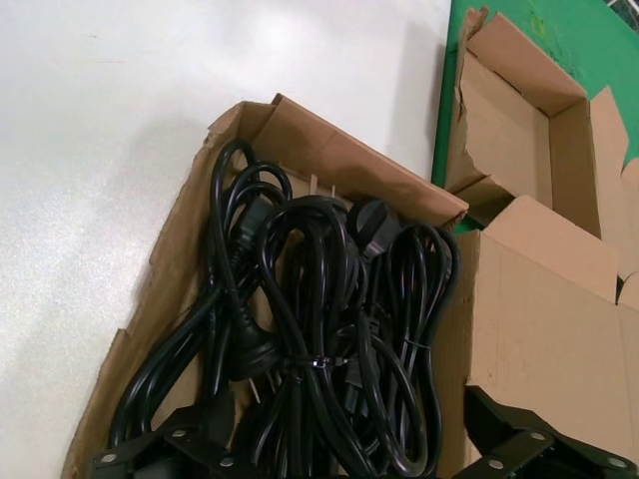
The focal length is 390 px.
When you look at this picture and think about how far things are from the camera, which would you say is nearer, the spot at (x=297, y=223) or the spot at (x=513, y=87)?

spot at (x=297, y=223)

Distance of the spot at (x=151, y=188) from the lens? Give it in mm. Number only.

254

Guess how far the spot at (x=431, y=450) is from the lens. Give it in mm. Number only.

245

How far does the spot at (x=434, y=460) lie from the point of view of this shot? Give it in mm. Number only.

242

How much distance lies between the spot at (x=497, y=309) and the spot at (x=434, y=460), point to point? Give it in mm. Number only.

123

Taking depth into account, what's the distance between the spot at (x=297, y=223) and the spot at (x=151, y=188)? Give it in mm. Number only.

100

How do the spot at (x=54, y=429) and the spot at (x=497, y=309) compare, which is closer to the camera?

spot at (x=54, y=429)

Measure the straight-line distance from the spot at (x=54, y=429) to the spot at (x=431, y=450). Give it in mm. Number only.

213

